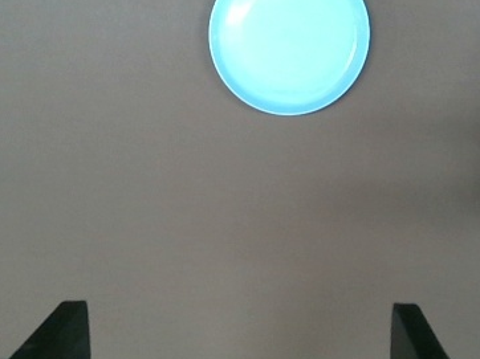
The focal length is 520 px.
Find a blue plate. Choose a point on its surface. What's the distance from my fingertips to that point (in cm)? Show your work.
Where the fingertips would meet: pixel (239, 332), depth ~ 16.4 cm
Blue plate: pixel (289, 29), depth ~ 60.5 cm
Forward = object depth - fingertip depth = 60.5 - 16.4 = 44.1 cm
Right of the fingertips ~ 3.1 cm
Down from the fingertips ~ -19.0 cm
Straight-line distance = sqrt(forward**2 + right**2 + down**2) = sqrt(44.1**2 + 3.1**2 + (-19.0)**2) = 48.1 cm
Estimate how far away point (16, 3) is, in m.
0.622
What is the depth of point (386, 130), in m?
0.628
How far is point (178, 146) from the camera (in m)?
0.643
